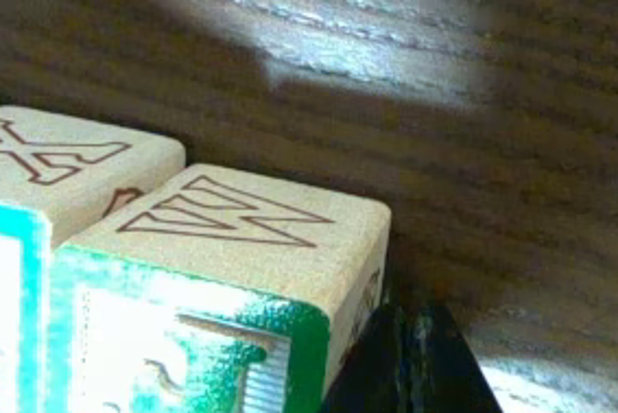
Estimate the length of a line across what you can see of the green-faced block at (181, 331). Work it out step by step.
Real span ≈ 3.2 cm
Opposite edges: (50, 324), (353, 342)
Span in the image = √((353 − 50)² + (342 − 324)²) = 304 px
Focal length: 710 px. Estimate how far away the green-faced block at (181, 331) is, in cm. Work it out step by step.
Depth = focal length × real span / span in the image = 710 × 3.2 / 304 = 7.5 cm
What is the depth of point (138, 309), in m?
0.07
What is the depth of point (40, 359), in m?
0.08
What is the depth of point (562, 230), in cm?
9.1
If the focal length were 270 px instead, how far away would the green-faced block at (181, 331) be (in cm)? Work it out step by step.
Depth = focal length × real span / span in the image = 270 × 3.2 / 304 = 2.8 cm
